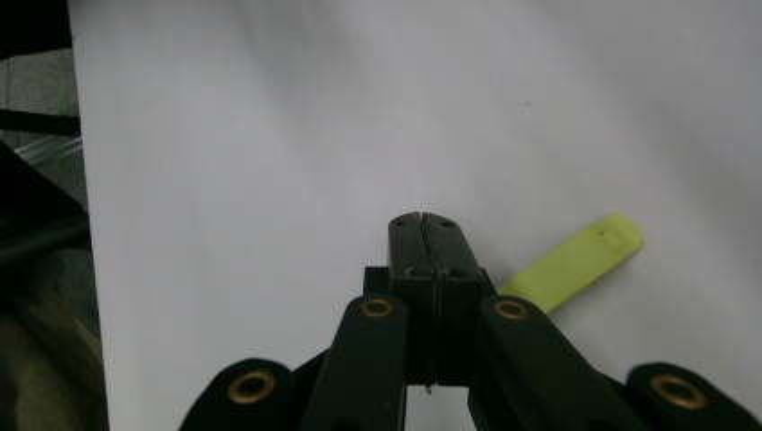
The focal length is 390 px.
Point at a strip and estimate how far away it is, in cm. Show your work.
Pixel: (577, 261)
Edge pixels: (559, 245), (587, 287)
Apparent size = sqrt((587 - 559)**2 + (287 - 245)**2) = 50 px
True size ~ 1.3 cm
Depth = focal length * true size / apparent size = 390 * 1.3 / 50 = 10.1 cm
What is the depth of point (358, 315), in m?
0.07
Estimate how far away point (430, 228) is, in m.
0.10
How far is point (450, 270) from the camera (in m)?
0.08
